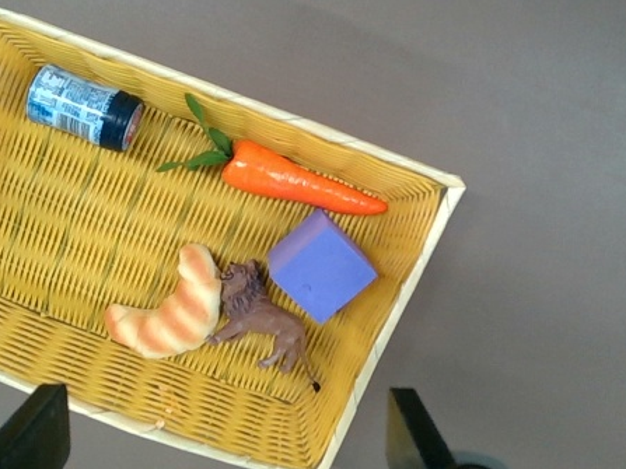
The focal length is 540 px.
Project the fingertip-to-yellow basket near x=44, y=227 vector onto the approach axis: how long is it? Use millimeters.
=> About 327 millimeters
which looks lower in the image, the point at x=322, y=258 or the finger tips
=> The finger tips
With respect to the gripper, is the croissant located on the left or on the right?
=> Left
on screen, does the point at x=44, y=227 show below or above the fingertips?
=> Above
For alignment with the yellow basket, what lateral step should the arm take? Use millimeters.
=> Left 189 millimeters
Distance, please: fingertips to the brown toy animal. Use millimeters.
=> About 307 millimeters
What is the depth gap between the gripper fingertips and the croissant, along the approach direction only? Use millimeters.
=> About 297 millimeters
